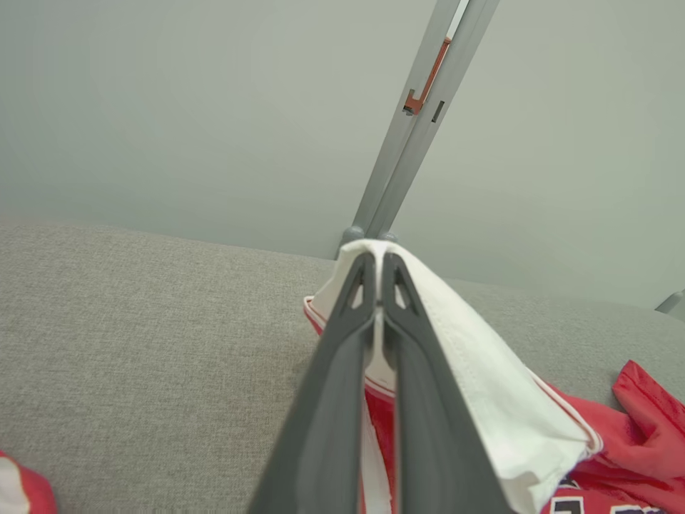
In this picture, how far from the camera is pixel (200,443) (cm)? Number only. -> 19.9
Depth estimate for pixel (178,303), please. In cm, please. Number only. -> 27.0
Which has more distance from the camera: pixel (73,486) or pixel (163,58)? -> pixel (163,58)
